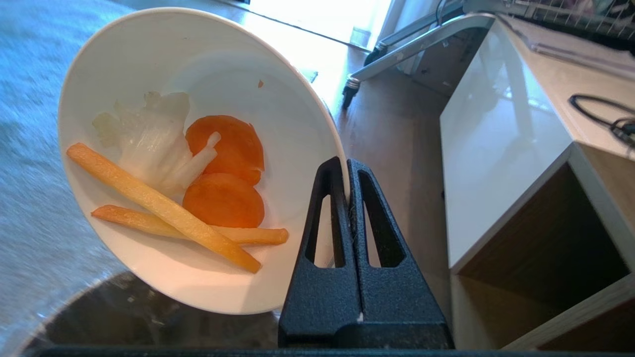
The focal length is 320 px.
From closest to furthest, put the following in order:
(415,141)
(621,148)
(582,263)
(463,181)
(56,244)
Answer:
(621,148)
(582,263)
(56,244)
(463,181)
(415,141)

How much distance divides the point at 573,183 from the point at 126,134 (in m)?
0.498

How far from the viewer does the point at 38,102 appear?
33.14 inches

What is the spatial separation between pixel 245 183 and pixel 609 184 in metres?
0.361

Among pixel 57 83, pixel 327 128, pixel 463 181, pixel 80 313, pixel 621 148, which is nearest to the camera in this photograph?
pixel 327 128

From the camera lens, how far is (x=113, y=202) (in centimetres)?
15.5

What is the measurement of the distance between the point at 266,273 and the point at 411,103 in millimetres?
1421

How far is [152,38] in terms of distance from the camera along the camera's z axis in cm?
12.4

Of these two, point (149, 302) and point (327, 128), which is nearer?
point (327, 128)

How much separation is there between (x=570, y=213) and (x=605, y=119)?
135 millimetres

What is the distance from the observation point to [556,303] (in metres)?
0.553

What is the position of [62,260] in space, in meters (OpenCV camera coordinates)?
(-0.456, 0.139, 0.569)

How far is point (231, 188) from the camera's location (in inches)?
6.74

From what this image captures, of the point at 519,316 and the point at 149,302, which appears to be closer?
the point at 149,302

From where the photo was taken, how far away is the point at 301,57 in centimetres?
150.6

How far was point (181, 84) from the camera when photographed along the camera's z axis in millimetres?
150

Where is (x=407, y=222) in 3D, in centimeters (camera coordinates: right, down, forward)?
(24.9, 11.2, 88.6)

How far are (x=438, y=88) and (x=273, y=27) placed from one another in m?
0.916

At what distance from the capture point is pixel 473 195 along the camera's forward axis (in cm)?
65.7

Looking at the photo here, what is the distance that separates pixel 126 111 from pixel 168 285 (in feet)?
0.295

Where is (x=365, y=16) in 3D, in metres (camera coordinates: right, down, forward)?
(0.256, -0.881, 1.684)

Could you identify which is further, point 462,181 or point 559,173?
point 462,181

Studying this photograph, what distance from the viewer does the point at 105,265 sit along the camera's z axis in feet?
1.910
